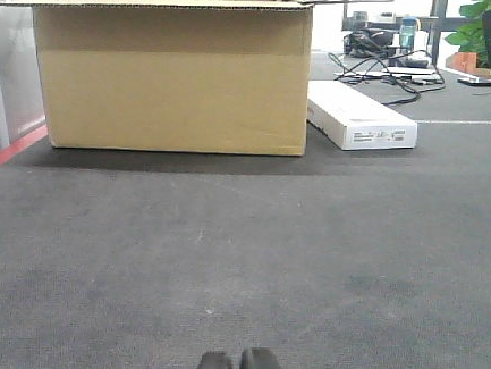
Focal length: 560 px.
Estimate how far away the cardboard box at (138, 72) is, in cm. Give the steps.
Real size ~ 45.3 cm
Edge pixels: (39, 69), (308, 79)
Apparent size = sqrt((308 - 39)**2 + (79 - 69)**2) = 269 px
Depth = focal length * real size / apparent size = 560 * 45.3 / 269 = 94.3 cm
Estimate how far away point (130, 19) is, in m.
0.909
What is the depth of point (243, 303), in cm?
50.3
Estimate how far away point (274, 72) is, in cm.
93.2
